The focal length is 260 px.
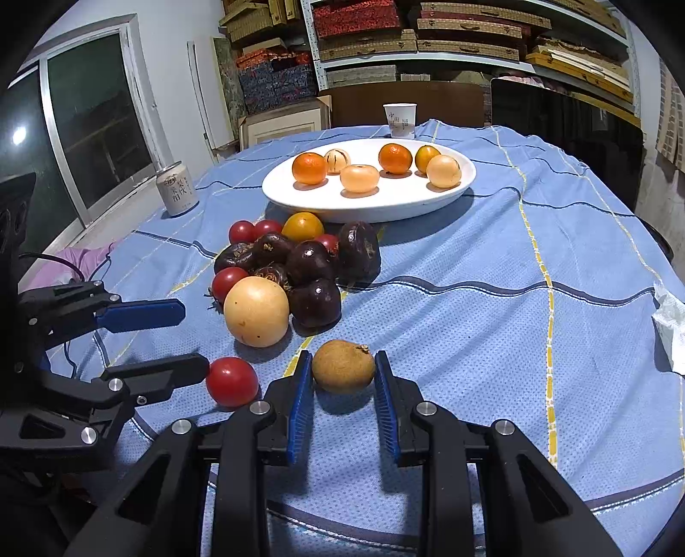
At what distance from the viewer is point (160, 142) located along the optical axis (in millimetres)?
1035

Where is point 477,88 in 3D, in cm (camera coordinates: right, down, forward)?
(66.4, -101.2, 89.2)

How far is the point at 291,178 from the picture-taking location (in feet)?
1.112

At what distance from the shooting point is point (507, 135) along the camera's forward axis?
48.0 cm

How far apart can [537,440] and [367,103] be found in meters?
1.524

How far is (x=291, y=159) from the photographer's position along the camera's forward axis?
1.144ft

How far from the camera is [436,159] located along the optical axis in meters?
0.260

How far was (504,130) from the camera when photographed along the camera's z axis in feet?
1.634

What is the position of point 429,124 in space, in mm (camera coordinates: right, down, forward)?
(225, -441, 565)

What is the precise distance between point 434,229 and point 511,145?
17.47 inches

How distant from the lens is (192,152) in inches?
48.12

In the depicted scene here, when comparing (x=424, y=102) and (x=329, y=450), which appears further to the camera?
(x=424, y=102)

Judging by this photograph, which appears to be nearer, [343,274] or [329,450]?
[329,450]

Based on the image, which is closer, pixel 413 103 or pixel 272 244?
pixel 272 244

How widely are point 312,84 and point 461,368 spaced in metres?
1.705

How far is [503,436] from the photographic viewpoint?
2.38 inches

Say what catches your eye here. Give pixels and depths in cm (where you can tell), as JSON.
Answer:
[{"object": "small brown fruit", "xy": [343, 365], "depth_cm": 11.0}, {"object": "large pale yellow fruit", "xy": [256, 316], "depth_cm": 13.8}, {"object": "drink can", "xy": [177, 191], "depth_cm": 36.6}, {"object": "lone red tomato", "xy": [232, 381], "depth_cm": 12.1}, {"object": "crumpled tissue", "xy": [670, 321]}, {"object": "white oval plate", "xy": [467, 179], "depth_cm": 24.4}]

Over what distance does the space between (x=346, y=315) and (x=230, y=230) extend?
15.7 cm
